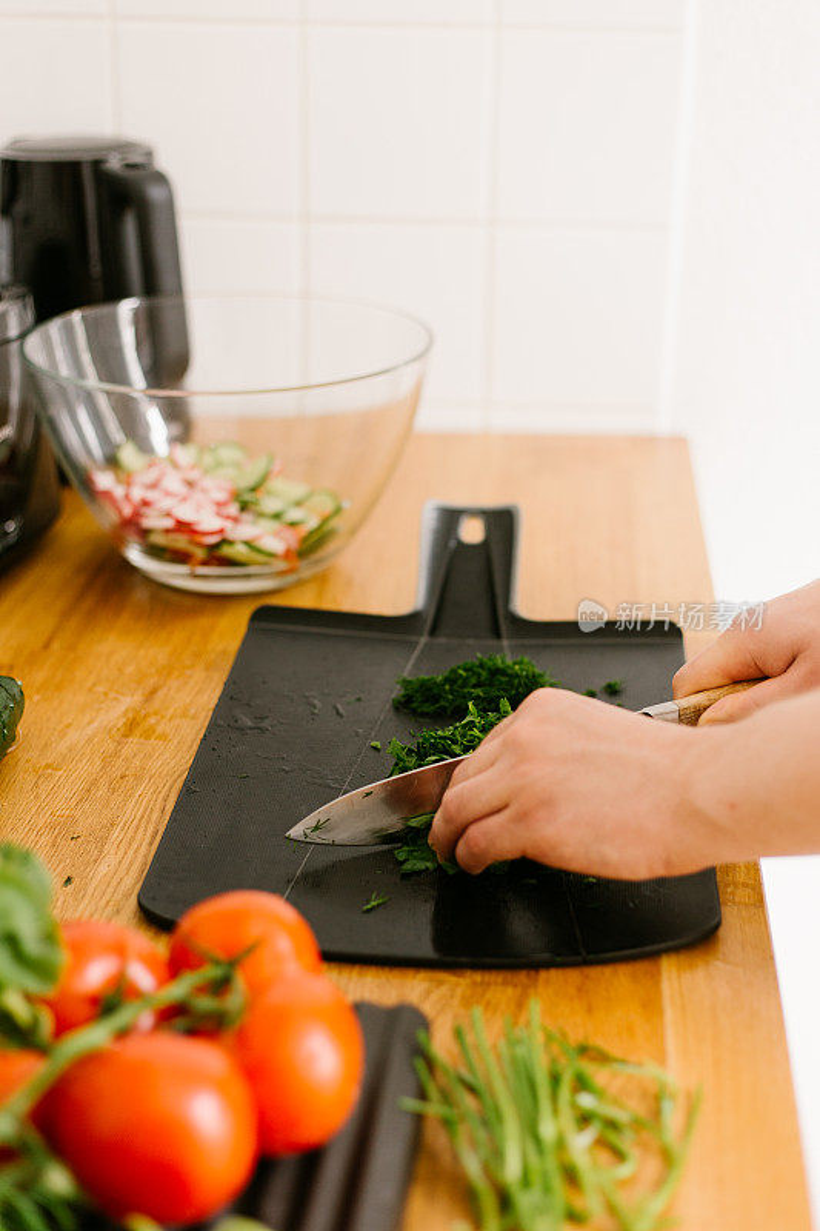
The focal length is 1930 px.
Which one is farther, camera-wise: the red tomato seen at (x=300, y=1060) or the knife seen at (x=433, y=782)? Answer in a sentence.
Answer: The farther one is the knife.
Which one is farther, camera-wise: the glass bowl seen at (x=230, y=428) or the chopped parsley seen at (x=471, y=687)? Answer in a sentence.
Answer: The farther one is the glass bowl.
Which one is farther, camera-wise: the dark green herb pile seen at (x=479, y=710) or point (x=85, y=206)? Answer in a sentence.
Answer: The farther one is point (x=85, y=206).
Which one is farther, camera-wise: point (x=333, y=850) or point (x=711, y=125)? Answer in a sentence.
Answer: The farther one is point (x=711, y=125).
